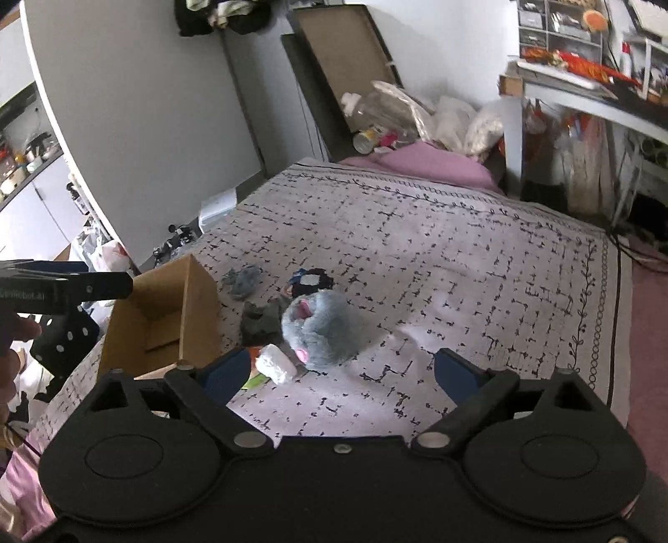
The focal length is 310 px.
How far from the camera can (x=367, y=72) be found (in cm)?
84.7

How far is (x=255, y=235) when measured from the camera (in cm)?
58.1

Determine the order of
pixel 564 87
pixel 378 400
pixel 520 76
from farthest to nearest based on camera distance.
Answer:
pixel 520 76, pixel 564 87, pixel 378 400

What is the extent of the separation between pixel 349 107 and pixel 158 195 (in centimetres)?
107.5

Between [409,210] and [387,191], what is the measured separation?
73 mm

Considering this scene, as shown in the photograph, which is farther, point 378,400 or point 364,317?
point 364,317

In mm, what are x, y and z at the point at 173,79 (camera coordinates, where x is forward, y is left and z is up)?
(1100, 805, 928)

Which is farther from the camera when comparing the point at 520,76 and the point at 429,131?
the point at 429,131

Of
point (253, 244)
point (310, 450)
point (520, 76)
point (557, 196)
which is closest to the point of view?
point (310, 450)

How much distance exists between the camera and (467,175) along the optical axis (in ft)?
1.936

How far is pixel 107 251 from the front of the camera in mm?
1171

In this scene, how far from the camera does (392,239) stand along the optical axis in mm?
496

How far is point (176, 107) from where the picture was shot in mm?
1184

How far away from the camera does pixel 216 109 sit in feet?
4.488

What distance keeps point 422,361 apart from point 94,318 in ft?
5.324

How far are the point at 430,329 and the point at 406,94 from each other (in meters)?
0.585

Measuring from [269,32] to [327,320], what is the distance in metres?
1.363

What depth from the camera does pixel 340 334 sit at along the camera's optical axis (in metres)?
0.328

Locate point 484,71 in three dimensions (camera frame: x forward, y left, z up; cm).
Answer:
(72.8, -43.2, 62.3)

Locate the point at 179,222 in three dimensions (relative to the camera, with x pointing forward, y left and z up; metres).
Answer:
(1.441, 0.848, 0.275)

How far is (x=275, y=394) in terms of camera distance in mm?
333

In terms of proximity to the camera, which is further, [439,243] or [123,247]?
[123,247]

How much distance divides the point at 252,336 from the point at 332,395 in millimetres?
140
